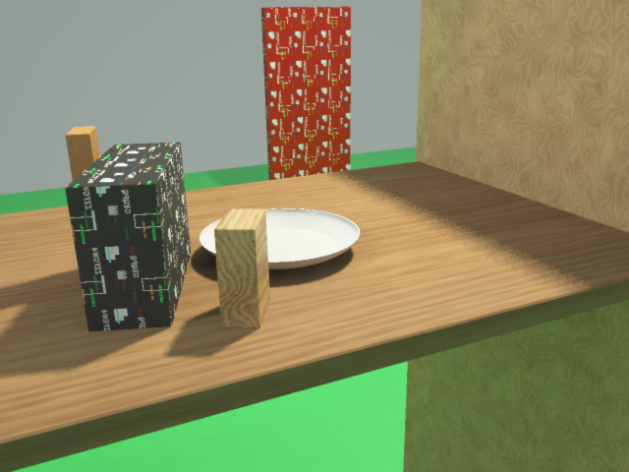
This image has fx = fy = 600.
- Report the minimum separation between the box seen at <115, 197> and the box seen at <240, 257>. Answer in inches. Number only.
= 2
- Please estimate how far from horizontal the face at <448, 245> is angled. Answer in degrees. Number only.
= 0
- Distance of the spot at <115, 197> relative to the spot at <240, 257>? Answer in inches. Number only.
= 5
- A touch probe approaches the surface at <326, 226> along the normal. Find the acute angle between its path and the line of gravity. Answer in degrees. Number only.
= 29
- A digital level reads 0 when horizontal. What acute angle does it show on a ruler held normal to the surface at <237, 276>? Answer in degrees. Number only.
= 0
